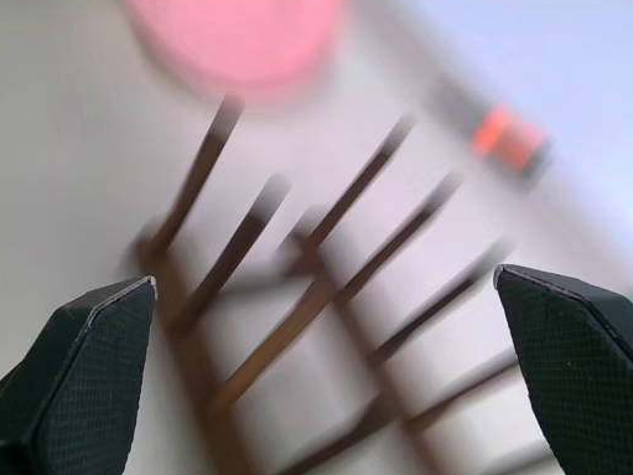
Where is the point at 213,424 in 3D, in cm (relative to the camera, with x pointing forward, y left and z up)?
(19.8, 4.3, -7.8)

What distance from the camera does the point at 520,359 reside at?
3.85 inches

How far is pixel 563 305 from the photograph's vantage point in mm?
83

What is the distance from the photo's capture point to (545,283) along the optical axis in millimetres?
90

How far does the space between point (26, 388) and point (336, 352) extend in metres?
0.226

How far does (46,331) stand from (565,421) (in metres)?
0.083

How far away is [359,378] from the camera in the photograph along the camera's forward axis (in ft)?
0.892

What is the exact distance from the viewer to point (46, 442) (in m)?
0.056

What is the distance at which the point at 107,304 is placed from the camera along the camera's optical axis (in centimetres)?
7.7

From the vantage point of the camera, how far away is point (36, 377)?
60mm

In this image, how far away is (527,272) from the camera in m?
0.099

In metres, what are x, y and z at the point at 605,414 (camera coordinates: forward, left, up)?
(0.072, -0.042, -0.026)

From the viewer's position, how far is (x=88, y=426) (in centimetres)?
6.6

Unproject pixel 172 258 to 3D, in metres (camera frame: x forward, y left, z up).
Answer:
(0.252, 0.076, -0.011)

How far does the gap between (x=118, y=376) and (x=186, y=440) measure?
5.34 inches
